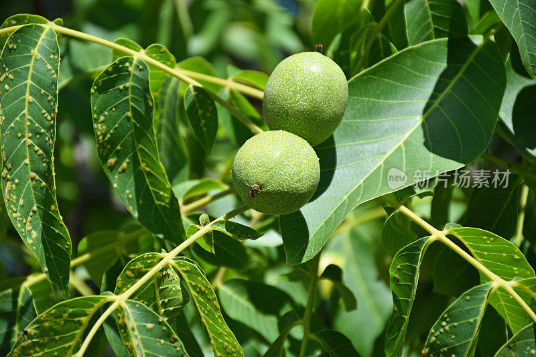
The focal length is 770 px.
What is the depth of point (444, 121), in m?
0.39
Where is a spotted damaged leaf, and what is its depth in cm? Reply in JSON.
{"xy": [132, 147], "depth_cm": 38.6}
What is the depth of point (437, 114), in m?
0.39
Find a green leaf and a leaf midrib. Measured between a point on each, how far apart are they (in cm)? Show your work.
Green leaf: pixel (403, 133), depth ≈ 38.9 cm
Leaf midrib: pixel (26, 132), depth ≈ 36.7 cm
Offset in the image plane ≈ 18.2 cm
Depth offset = 38.9 - 36.7 = 2.2 cm
Straight-line distance = sqrt(offset in the image plane^2 + depth offset^2) = sqrt(18.2^2 + 2.2^2) = 18.3 cm
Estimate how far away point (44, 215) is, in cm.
36.5
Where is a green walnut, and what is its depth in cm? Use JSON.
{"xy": [306, 96], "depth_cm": 35.7}
